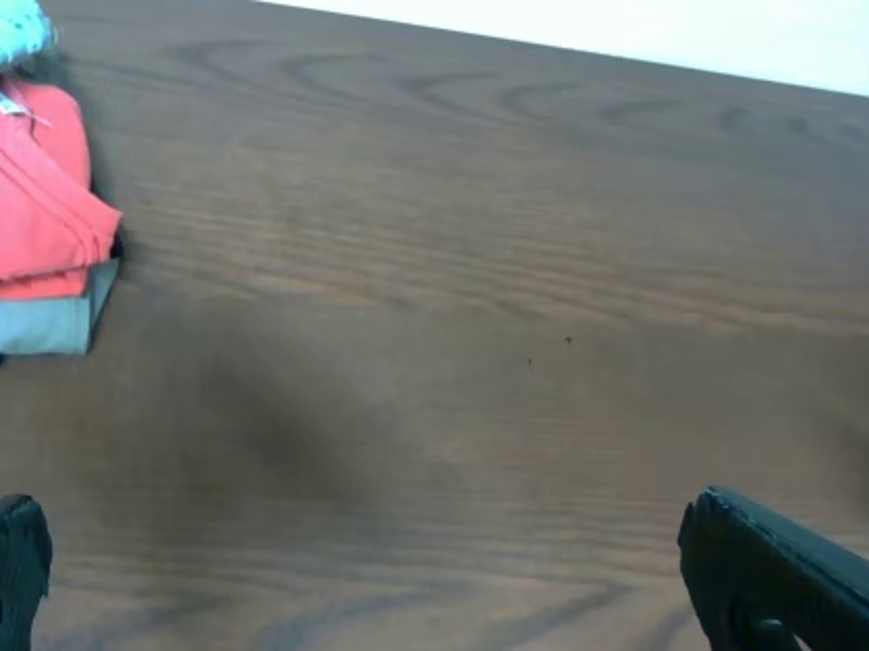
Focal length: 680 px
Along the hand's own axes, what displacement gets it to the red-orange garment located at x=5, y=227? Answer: 17.2 cm to the left, 4.2 cm down, 22.9 cm forward
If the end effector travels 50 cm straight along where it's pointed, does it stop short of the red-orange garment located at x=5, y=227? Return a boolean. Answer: false
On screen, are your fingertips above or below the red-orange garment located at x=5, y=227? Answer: below
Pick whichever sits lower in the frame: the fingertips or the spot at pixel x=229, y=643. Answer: the spot at pixel x=229, y=643
